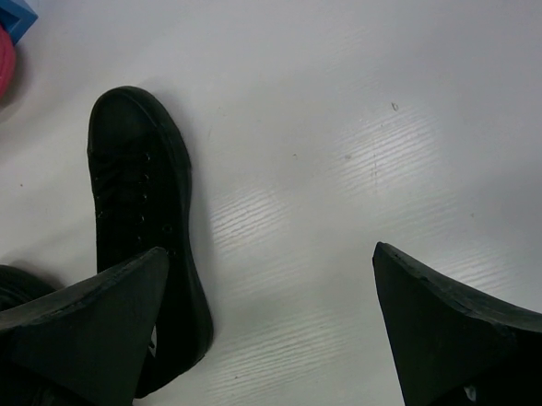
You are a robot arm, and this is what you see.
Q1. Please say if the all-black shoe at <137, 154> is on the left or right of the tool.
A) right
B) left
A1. B

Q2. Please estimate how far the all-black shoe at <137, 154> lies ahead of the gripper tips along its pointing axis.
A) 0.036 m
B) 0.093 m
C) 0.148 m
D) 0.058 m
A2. C

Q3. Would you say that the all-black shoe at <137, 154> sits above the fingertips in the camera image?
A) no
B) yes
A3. B

